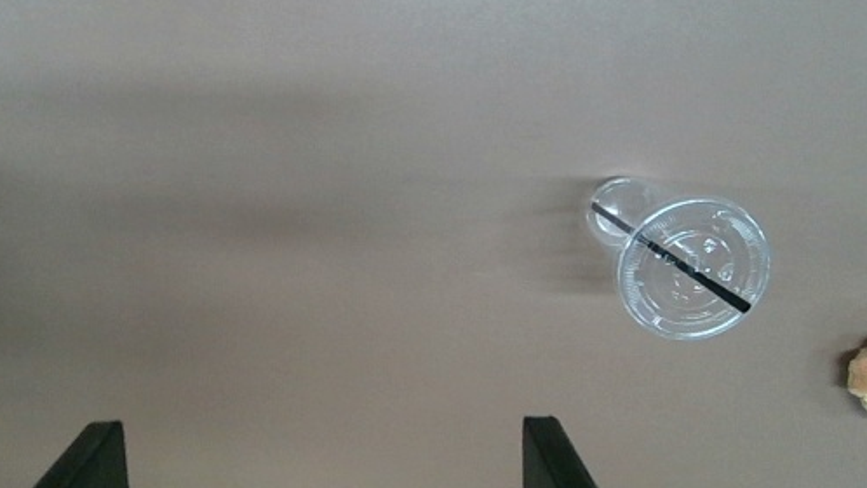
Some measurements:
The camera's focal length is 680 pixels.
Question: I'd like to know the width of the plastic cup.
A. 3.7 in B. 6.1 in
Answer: A.

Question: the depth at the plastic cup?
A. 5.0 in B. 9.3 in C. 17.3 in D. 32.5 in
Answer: C.

